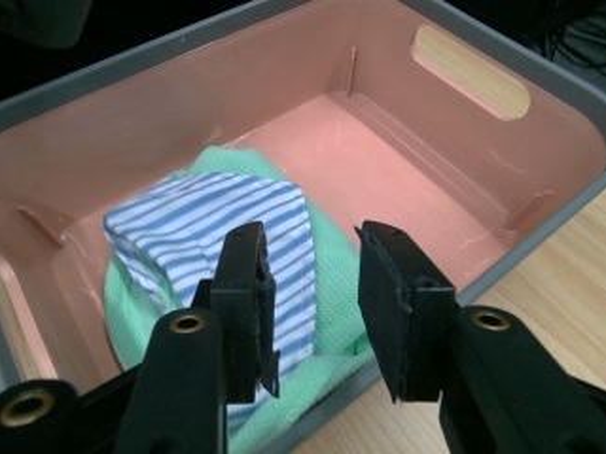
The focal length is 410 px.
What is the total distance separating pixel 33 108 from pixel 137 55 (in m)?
0.057

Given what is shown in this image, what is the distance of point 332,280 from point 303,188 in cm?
8.4

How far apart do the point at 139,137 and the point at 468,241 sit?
207 millimetres

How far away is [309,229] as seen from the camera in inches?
8.53

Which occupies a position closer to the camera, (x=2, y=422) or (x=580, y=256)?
(x=2, y=422)

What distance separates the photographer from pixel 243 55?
25.0cm

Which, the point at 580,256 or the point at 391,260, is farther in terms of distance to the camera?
the point at 580,256

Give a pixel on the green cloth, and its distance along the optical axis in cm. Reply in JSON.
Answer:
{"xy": [332, 328], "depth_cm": 20.0}

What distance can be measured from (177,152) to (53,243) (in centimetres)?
9.3

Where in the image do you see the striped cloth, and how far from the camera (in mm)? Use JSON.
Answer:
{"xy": [199, 227], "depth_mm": 220}

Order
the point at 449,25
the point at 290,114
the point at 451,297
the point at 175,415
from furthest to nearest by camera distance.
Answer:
the point at 290,114 → the point at 449,25 → the point at 451,297 → the point at 175,415

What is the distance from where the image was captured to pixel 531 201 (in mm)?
240

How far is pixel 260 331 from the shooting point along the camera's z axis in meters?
0.080

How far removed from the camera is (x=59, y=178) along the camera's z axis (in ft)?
0.729

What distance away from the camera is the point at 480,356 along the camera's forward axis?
0.203 ft

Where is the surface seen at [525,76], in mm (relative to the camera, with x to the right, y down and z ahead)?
(115, -78, 220)

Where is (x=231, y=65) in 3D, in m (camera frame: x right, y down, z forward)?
(-0.043, -0.099, 0.249)

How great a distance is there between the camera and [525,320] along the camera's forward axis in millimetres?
233

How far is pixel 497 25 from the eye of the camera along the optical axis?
1.368m
